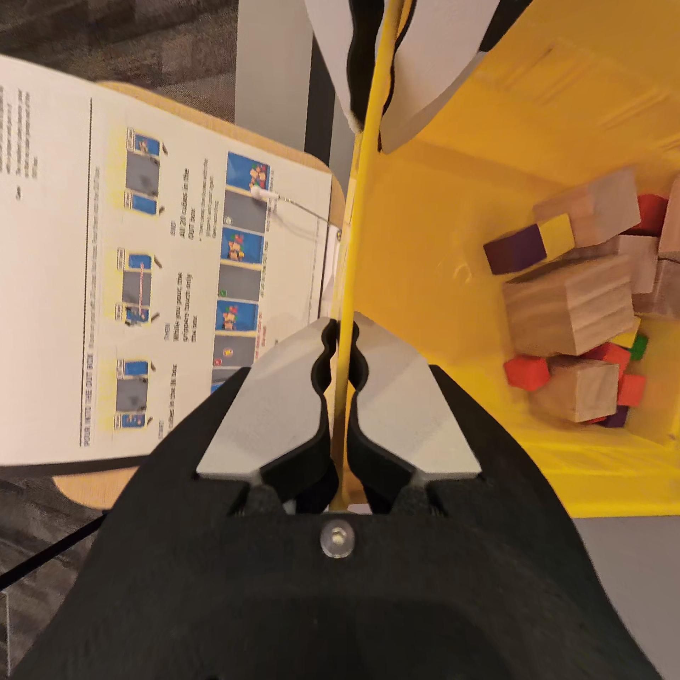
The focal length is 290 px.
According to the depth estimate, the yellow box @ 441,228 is 19.9 centimeters from the camera.
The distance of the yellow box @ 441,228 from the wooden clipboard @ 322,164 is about 16.5 centimeters.
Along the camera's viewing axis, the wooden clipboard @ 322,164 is 29.3 centimeters out.
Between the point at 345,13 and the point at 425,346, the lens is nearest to the point at 345,13.
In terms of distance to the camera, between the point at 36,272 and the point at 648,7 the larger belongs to the point at 36,272.
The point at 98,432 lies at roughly 23.2 centimeters from the camera.
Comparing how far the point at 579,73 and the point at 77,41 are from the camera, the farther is the point at 77,41.
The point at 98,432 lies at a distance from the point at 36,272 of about 12.9 centimeters.
